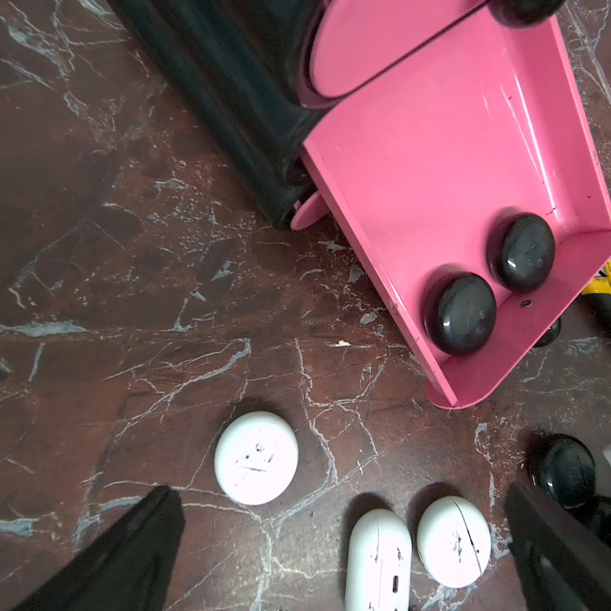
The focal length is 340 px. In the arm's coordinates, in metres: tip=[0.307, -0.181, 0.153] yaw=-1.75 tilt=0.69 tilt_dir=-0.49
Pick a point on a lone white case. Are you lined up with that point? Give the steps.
Lone white case: at (256, 456)
Where the gripper would land if lowered vertically: (293, 427)
Gap right in the image ≈ -0.023 m
Gap up in the image ≈ -0.014 m
Image right, in the arm's axes = (cos(yaw), sin(yaw)) = (cos(-1.75), sin(-1.75)) = (-0.178, -0.984)
Image up, in the arm's axes = (-sin(yaw), cos(yaw)) = (0.984, -0.178)
Move = gap right × image right + gap up × image up = -0.023 × (-0.178, -0.984) + (-0.014) × (0.984, -0.178) = (-0.010, 0.025) m
Target = tip + move = (0.307, -0.181) + (-0.010, 0.025) = (0.297, -0.156) m
Distance to move = √((-0.010)² + 0.025²) = 0.027 m
Lined up (within 0.02 m)? 0.027 ≥ 0.02, so no
